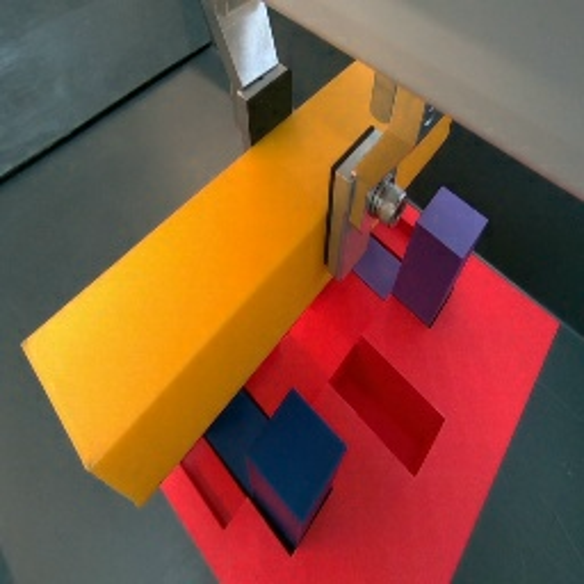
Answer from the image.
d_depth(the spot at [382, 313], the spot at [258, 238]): 5.0 inches.
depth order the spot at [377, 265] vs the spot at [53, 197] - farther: The spot at [53, 197].
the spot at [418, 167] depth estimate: 7.1 inches.
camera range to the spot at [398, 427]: 9.9 inches.
